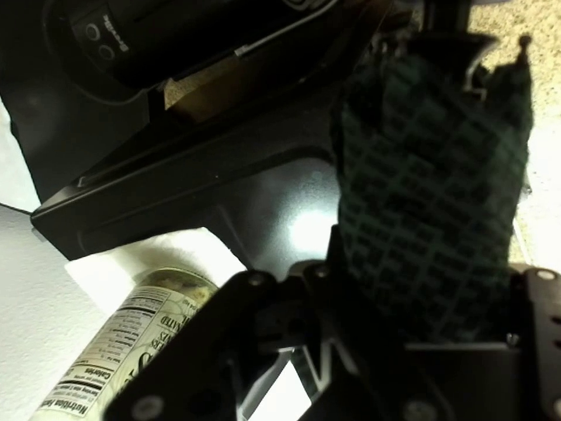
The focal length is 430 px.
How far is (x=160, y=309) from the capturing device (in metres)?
0.311

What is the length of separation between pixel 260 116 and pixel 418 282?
0.178 meters

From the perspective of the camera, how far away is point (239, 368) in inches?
3.88

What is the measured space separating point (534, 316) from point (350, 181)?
0.053 meters

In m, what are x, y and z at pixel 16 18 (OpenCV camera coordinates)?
(-0.384, -0.281, 0.665)

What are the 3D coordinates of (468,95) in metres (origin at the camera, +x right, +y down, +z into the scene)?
(0.044, -0.027, 0.097)

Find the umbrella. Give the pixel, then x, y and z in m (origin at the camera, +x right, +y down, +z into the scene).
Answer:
(433, 187), at (0.037, -0.005, 0.100)

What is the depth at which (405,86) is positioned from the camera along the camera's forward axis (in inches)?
3.80

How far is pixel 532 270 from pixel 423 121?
0.199 feet

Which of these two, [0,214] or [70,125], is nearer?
[70,125]

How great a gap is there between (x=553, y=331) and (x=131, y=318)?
0.893 ft

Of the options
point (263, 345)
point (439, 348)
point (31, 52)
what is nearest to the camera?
point (439, 348)

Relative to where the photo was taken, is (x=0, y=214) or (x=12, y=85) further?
(x=0, y=214)

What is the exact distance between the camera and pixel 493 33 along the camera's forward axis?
445 millimetres

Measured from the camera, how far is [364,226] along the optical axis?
0.109 metres

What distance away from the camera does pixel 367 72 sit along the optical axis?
107 mm

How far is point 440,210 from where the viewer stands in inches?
3.98

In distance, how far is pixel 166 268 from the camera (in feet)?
1.153
